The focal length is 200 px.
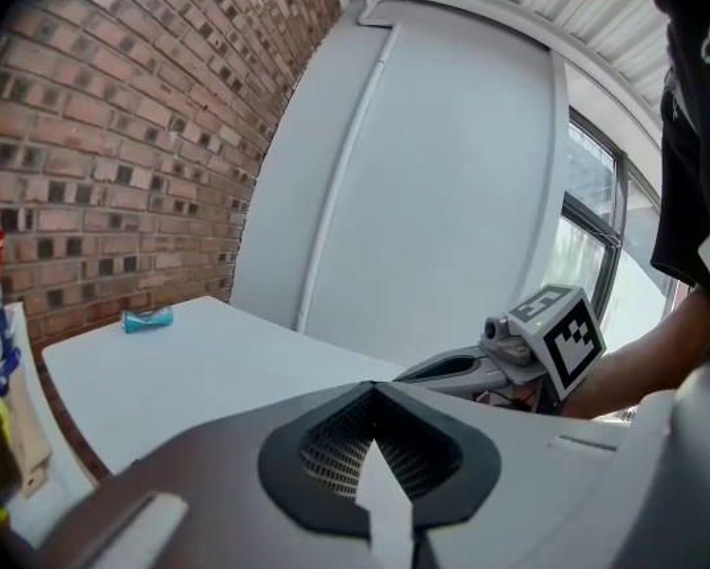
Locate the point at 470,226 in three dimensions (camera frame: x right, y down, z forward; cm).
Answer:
(46.9, -24.2, 72.2)

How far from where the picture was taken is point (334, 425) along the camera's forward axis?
74 millimetres

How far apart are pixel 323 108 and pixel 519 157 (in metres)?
0.92

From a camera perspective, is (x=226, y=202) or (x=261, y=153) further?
(x=261, y=153)

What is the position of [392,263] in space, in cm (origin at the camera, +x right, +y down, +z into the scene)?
(15.2, -8.7, 79.6)

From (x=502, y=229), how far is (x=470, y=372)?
81.8 cm

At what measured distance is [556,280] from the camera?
95.0cm

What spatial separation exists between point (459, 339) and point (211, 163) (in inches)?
47.46

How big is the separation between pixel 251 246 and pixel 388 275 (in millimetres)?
651

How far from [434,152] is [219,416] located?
1059 mm

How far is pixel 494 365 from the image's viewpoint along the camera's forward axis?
0.14 meters

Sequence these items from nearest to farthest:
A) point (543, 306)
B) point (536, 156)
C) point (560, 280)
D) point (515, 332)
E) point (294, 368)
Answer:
point (543, 306) → point (515, 332) → point (294, 368) → point (536, 156) → point (560, 280)

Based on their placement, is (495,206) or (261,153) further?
(261,153)

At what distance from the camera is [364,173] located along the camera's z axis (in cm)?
76.9

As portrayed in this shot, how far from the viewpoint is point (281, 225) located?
2.797 ft

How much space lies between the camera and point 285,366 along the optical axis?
1.576ft

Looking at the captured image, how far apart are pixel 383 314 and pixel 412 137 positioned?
0.77 metres

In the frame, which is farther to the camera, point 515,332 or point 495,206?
point 495,206

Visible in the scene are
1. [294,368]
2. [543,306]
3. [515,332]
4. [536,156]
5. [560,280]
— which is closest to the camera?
[543,306]

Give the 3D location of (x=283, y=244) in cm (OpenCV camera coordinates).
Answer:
(-32.0, -17.6, 86.2)

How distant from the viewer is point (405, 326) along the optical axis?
0.82m

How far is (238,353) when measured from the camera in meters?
0.47

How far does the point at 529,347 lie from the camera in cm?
12.0
